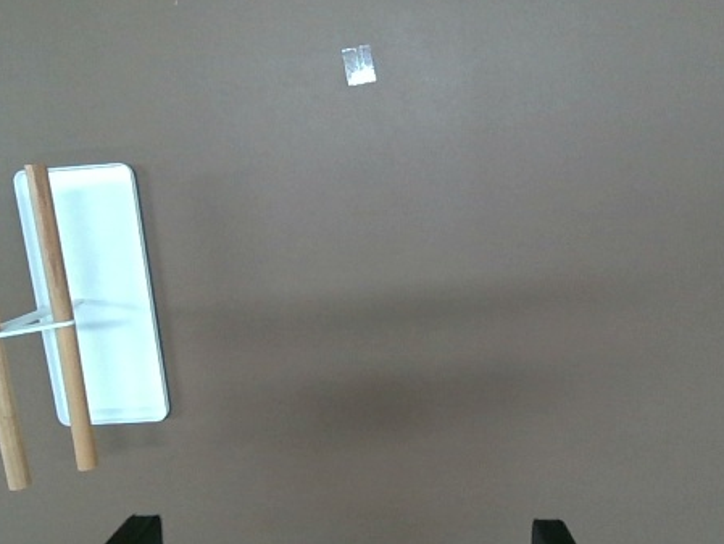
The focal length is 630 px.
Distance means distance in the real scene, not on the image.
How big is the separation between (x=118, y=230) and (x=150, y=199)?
0.132 ft

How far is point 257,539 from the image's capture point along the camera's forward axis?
2.023ft

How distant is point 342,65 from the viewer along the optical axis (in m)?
0.536

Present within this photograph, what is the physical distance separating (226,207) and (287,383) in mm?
171

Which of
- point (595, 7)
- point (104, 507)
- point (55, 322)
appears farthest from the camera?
point (104, 507)

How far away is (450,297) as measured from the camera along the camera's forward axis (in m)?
0.562

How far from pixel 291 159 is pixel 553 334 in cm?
28.3

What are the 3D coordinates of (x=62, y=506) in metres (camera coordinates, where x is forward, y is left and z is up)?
(0.624, 0.299, -0.234)

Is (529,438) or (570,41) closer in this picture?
(570,41)

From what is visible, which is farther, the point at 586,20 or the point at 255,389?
the point at 255,389

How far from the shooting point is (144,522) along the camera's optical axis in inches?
5.71

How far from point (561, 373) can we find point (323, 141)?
0.988 feet

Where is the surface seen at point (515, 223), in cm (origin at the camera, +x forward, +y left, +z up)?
(54.7, -13.5, 4.2)

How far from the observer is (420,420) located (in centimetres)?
58.4

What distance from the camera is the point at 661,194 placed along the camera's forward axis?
53.4cm

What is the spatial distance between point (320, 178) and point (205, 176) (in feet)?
0.332

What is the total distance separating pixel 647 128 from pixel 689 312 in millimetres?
169

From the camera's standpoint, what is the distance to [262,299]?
57.5 cm

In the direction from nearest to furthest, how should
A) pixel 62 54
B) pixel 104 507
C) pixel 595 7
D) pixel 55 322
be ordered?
pixel 55 322 < pixel 595 7 < pixel 62 54 < pixel 104 507

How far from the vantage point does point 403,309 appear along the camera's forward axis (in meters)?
0.567

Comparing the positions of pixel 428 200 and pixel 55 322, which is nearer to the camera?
pixel 55 322

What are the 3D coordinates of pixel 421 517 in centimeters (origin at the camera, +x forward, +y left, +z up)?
(60.1, -5.8, -24.0)

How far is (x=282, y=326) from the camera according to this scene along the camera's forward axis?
22.74 inches
